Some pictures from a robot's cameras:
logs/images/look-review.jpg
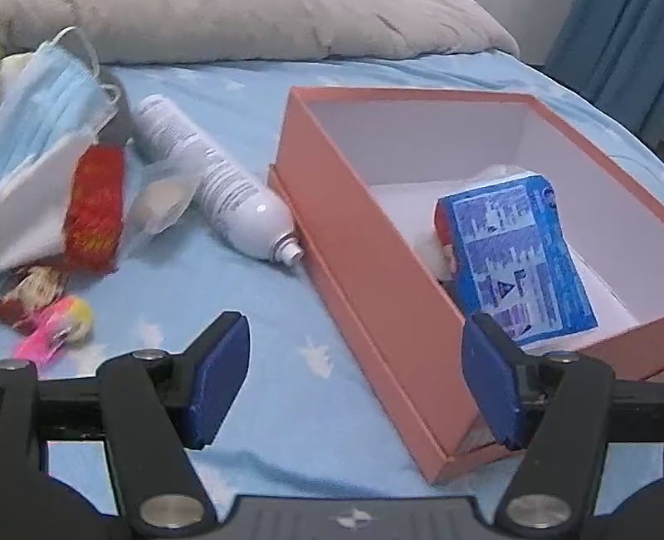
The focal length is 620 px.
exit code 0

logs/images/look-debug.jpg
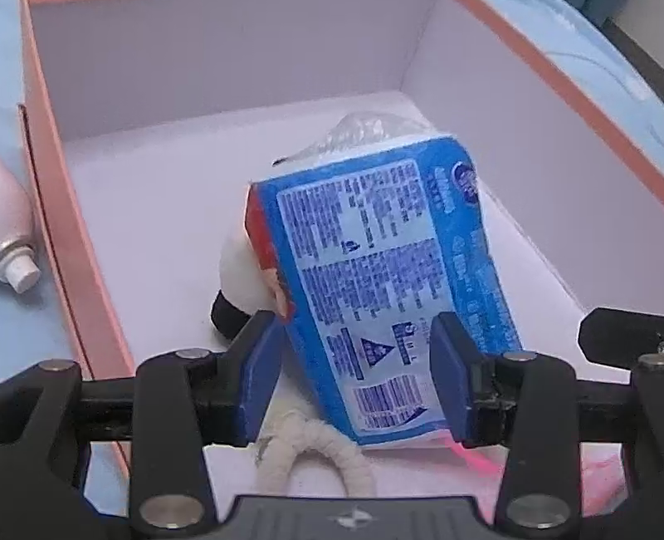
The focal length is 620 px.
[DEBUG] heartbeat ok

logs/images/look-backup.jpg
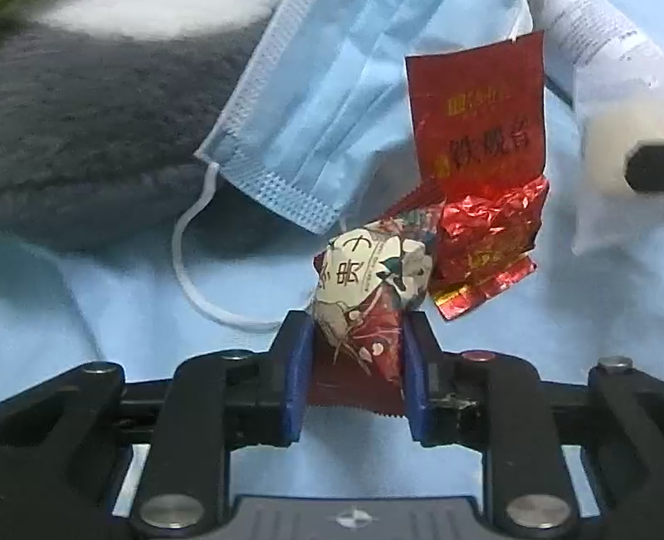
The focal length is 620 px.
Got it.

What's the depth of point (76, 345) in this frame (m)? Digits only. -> 0.186
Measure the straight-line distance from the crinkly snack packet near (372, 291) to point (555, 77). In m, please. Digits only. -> 0.243
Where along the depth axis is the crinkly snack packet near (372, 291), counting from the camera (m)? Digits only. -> 0.147
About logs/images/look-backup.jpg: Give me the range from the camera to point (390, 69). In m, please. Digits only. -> 0.211
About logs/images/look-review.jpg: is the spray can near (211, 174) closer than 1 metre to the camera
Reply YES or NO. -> YES
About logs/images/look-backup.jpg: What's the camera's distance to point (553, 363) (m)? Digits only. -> 0.230
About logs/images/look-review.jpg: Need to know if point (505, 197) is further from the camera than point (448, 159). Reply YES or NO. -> NO
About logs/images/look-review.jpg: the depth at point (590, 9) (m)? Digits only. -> 2.306
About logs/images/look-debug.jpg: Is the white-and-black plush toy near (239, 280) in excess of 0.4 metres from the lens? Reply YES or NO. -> NO
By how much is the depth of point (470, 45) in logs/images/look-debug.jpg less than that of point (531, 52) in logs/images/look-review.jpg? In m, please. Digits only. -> 2.033
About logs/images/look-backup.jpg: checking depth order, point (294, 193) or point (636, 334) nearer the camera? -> point (294, 193)
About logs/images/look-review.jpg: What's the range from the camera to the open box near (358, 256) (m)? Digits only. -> 0.465
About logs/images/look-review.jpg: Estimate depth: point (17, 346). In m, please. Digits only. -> 0.399
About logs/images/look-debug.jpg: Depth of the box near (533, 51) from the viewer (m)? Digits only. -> 0.378
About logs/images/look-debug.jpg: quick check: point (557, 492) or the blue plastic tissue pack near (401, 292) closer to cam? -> point (557, 492)
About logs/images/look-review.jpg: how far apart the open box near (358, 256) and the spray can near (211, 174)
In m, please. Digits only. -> 0.167
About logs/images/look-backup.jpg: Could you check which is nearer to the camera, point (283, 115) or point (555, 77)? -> point (283, 115)
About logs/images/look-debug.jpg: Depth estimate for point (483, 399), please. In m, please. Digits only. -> 0.102
